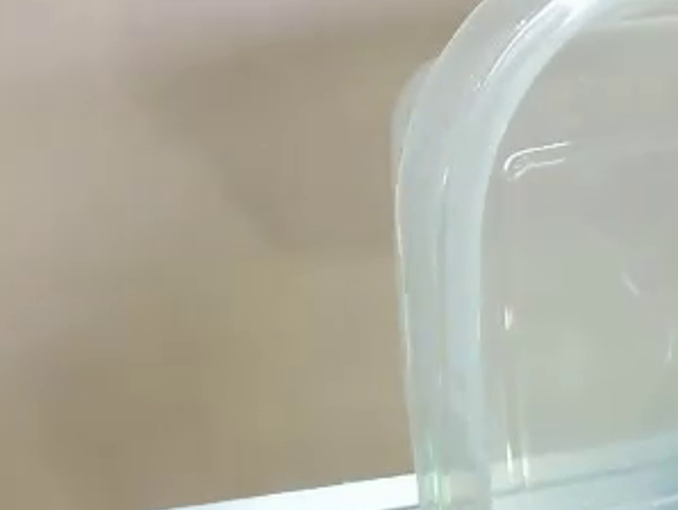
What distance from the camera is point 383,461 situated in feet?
1.180

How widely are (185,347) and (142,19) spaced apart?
13.0 centimetres

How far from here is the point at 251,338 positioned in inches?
13.18

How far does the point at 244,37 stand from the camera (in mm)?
304

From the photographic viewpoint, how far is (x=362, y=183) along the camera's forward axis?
0.327 metres

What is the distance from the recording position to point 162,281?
322mm

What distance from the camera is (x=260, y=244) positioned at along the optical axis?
0.326 metres

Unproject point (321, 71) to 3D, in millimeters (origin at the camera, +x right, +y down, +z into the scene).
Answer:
(-7, -71, 313)

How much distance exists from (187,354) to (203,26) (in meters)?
0.130

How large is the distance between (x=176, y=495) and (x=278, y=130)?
0.162m

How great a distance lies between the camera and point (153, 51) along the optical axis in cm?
30.0

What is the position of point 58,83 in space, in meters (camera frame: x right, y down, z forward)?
(-0.106, -0.066, 0.296)

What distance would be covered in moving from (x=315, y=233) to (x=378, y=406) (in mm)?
82

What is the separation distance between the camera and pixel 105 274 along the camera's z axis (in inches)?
12.48

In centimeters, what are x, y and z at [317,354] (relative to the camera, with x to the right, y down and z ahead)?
(-0.9, 4.1, 34.2)

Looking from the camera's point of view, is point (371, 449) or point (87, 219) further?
point (371, 449)

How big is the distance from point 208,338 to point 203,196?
0.058 metres

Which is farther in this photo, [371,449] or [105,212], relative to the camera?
[371,449]

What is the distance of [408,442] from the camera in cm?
35.9

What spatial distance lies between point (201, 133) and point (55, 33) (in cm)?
6.8
